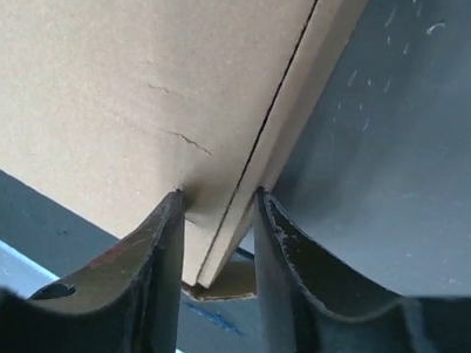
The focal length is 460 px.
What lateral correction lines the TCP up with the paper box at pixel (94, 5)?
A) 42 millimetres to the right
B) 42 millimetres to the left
B) 42 millimetres to the left
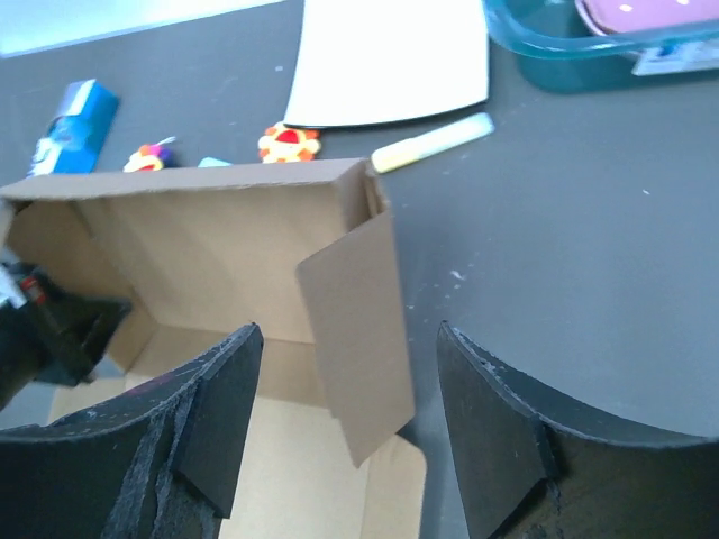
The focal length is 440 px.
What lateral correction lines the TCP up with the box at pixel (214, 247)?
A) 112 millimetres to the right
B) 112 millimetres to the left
B) 112 millimetres to the left
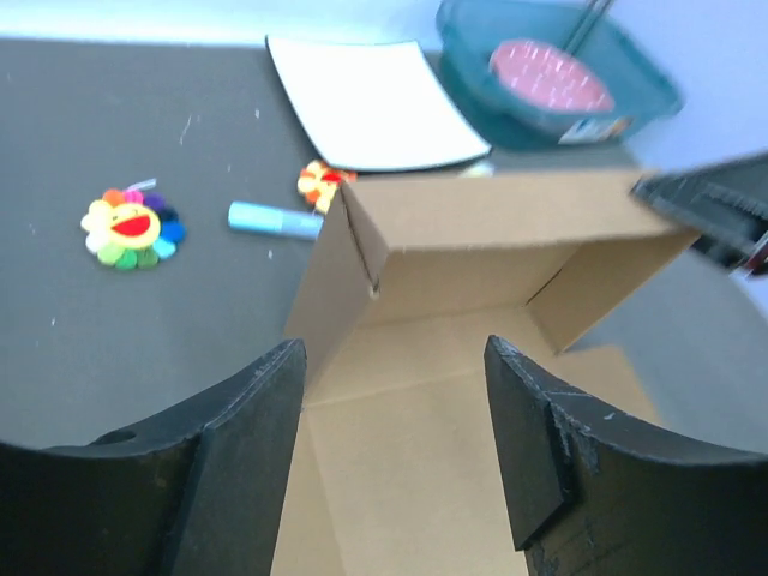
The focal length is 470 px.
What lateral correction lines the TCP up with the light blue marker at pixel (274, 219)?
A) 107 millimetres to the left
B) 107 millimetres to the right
A) 107 millimetres to the left
